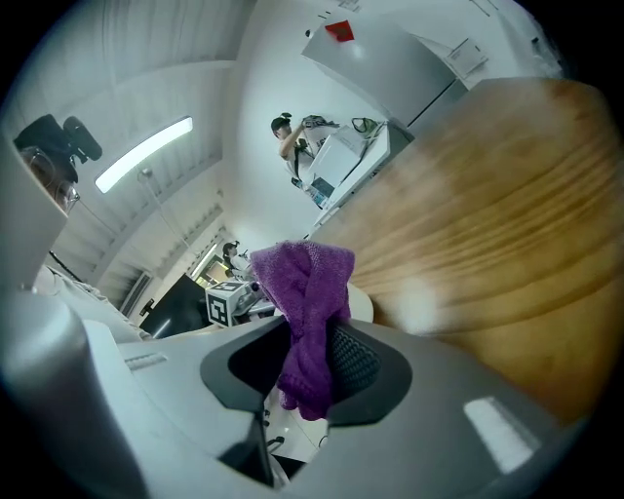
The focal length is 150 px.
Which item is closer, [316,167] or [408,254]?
[408,254]

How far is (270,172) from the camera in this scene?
2426 mm

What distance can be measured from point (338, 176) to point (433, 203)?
96.7cm

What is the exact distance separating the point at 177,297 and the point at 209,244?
3578mm

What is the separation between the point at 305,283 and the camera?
0.320 ft

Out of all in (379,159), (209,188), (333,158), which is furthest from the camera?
(209,188)

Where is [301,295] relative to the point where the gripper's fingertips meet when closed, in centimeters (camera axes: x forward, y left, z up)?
(-1.1, -0.2, 1.9)

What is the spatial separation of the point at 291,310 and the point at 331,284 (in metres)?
0.032

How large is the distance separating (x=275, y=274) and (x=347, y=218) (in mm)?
451

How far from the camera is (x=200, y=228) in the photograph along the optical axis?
370.1cm

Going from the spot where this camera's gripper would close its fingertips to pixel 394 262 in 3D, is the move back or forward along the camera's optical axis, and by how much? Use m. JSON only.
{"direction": "forward", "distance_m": 0.084}

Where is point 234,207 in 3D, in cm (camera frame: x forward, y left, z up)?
(381.0, 211.3, 108.9)

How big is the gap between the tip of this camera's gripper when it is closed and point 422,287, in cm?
12.9

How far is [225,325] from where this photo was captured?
0.748 feet

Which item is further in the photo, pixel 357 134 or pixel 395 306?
pixel 357 134

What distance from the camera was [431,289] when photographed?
119mm

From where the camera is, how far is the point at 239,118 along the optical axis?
5.812ft

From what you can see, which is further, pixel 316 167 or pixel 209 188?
pixel 209 188

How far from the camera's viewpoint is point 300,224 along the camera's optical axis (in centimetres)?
316.6

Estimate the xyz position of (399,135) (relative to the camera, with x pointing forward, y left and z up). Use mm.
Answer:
(934, -740, 907)

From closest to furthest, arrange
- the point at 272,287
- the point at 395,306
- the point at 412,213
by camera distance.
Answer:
1. the point at 272,287
2. the point at 395,306
3. the point at 412,213

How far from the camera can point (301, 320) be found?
0.091 metres

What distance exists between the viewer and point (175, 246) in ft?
10.008

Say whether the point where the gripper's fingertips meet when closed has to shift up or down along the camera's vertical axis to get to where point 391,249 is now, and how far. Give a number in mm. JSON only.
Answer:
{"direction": "up", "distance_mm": 46}

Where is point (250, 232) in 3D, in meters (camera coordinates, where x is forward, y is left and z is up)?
(4.547, 1.922, 0.429)

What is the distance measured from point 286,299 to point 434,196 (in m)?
0.253

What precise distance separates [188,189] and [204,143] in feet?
3.309
